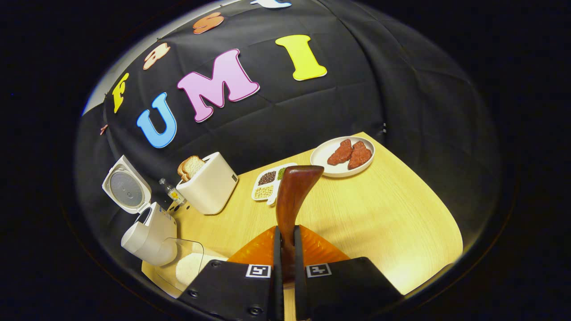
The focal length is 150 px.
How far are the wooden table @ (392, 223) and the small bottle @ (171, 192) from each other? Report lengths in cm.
85.2 centimeters
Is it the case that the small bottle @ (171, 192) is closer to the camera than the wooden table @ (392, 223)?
No
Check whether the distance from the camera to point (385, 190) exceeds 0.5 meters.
No
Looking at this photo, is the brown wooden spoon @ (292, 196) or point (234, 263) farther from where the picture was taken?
The brown wooden spoon @ (292, 196)
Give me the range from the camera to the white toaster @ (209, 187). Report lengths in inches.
16.2 inches
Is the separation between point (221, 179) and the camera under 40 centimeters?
No
